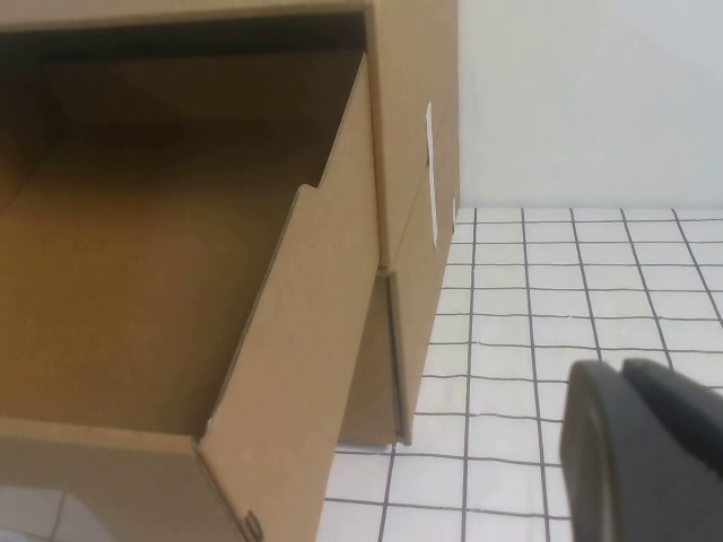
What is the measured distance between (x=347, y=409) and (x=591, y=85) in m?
0.406

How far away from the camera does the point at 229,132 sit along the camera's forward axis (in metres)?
0.471

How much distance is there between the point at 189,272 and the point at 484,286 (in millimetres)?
311

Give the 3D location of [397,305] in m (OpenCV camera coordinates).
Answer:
(0.027, 0.016, 0.406)

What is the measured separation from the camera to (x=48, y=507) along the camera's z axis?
0.715 ft

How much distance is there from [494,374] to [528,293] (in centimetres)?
11.5

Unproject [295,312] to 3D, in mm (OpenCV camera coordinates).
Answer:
(-20, 12, 240)

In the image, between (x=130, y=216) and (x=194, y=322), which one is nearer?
(x=194, y=322)

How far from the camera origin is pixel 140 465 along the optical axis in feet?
0.600

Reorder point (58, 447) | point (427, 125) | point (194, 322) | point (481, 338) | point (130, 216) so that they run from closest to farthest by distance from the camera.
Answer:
point (58, 447) → point (194, 322) → point (130, 216) → point (427, 125) → point (481, 338)

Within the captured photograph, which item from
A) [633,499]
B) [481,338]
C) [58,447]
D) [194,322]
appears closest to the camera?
[633,499]

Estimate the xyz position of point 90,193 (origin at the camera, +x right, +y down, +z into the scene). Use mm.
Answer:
(-170, -55, 447)

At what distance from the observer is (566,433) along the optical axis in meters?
0.117

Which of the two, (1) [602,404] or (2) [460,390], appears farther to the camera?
(2) [460,390]

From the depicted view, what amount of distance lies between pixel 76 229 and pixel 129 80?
0.114 meters

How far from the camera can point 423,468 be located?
448 mm

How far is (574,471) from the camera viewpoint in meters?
0.110

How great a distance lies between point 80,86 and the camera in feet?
1.562

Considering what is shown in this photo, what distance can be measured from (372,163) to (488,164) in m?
0.395

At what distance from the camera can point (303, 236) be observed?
0.800ft

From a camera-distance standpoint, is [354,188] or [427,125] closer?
[354,188]

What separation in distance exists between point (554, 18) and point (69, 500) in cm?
57.8

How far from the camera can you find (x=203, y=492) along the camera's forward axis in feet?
0.612
